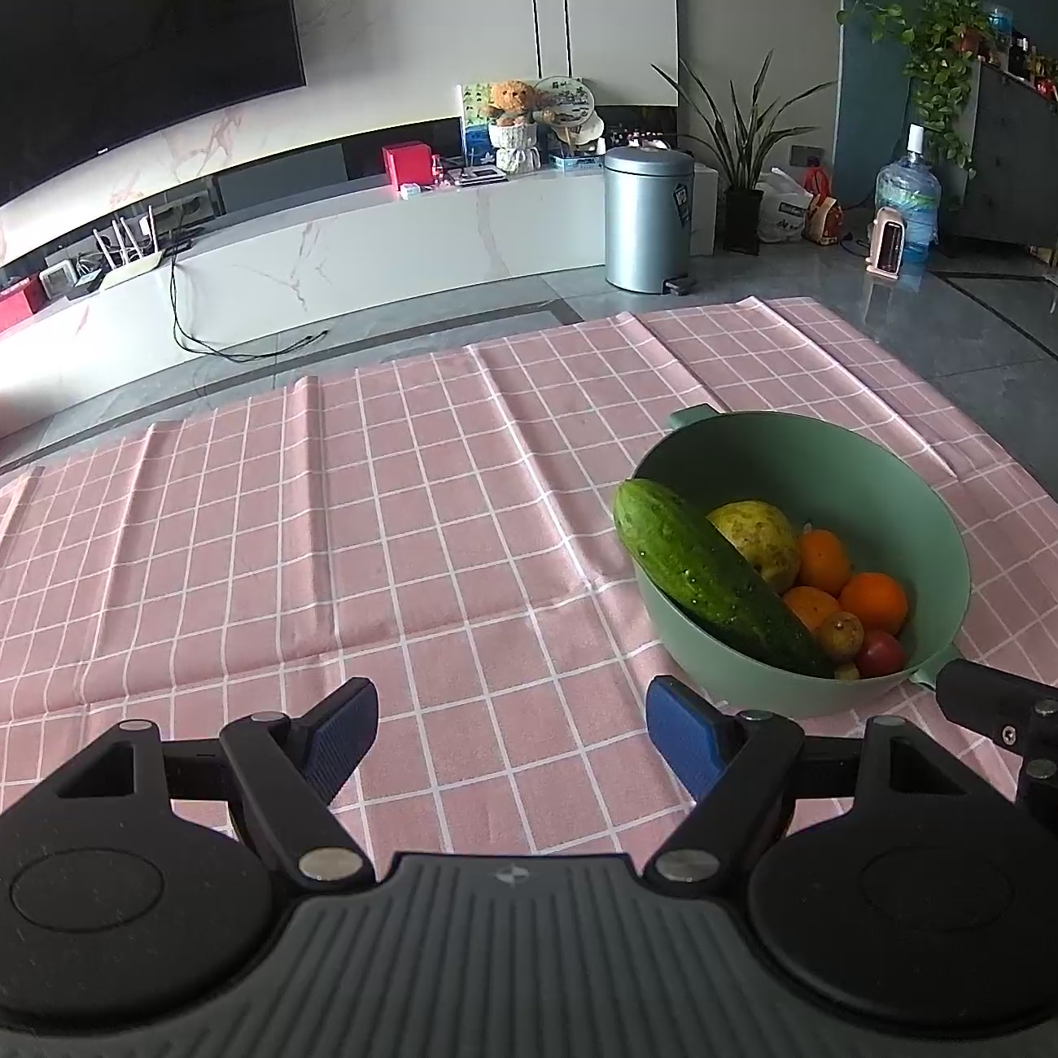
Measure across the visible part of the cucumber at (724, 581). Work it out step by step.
Real size: about 3.4 cm
Edges: (689, 615), (746, 561)
Apparent size = sqrt((746 - 689)^2 + (615 - 561)^2) = 79 px
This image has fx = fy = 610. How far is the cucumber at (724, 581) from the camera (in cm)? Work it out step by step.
Depth = focal length * real size / apparent size = 610 * 3.4 / 79 = 26.3 cm
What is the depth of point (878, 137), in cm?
175.7
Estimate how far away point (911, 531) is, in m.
0.31
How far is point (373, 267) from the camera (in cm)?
151.7
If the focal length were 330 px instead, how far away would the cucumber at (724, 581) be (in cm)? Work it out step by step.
Depth = focal length * real size / apparent size = 330 * 3.4 / 79 = 14.2 cm
